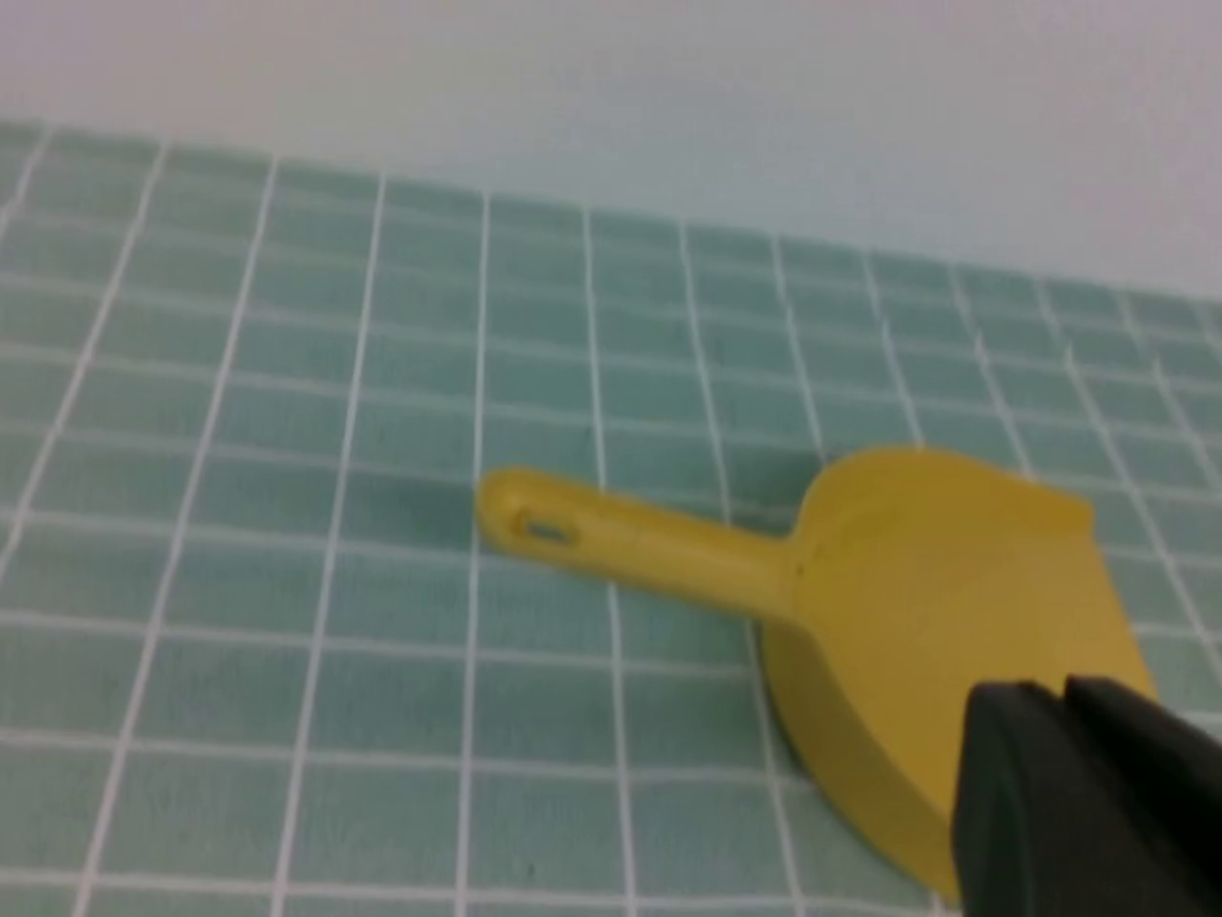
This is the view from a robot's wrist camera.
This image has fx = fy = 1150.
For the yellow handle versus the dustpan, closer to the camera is the yellow handle.
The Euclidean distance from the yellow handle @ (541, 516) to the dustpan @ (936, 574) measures 0.19 m.
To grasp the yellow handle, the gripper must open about 0.03 m.
